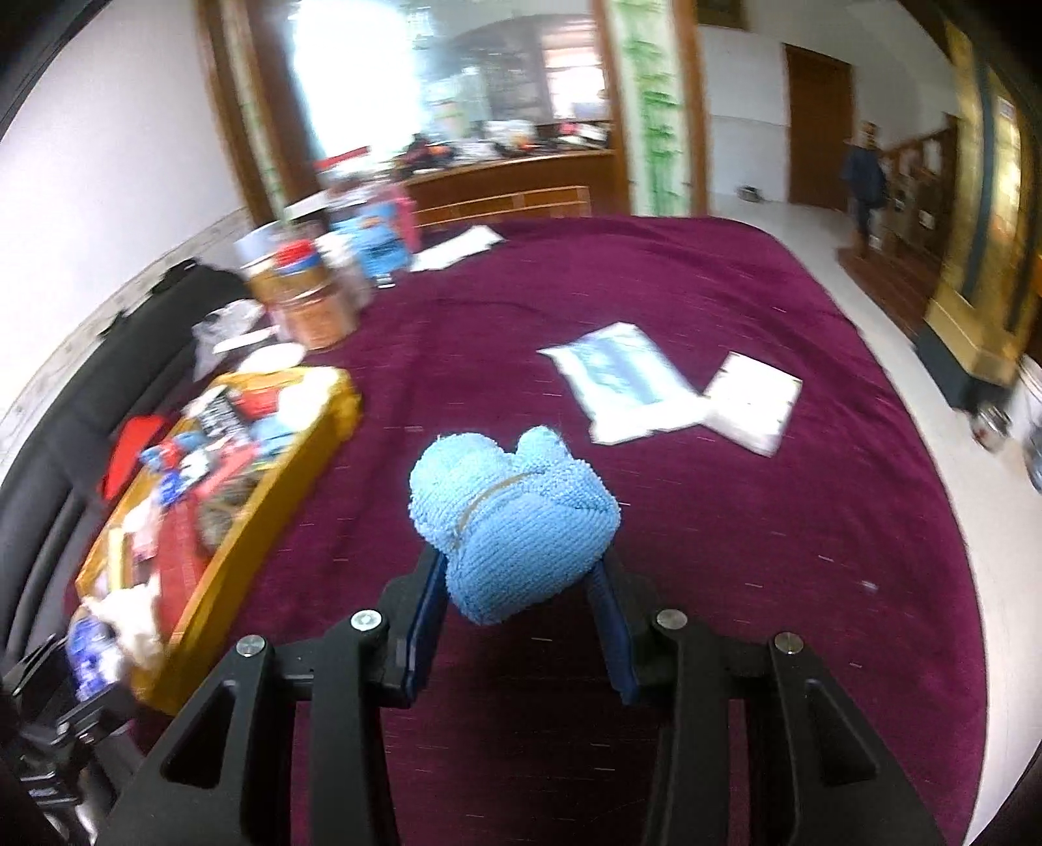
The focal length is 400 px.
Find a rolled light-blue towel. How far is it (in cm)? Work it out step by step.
Location: (515, 515)
Edge pixels: (435, 548), (591, 466)
Apparent size = sqrt((591 - 435)^2 + (548 - 466)^2) = 176 px
Real size ≈ 4.7 cm
Distance = focal length * real size / apparent size = 400 * 4.7 / 176 = 10.7 cm
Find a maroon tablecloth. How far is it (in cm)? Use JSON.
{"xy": [717, 534], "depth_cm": 21.1}
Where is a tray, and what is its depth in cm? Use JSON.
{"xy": [215, 541], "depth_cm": 22.4}
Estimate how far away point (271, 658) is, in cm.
6.3
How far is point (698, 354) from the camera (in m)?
0.332
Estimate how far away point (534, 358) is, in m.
0.363
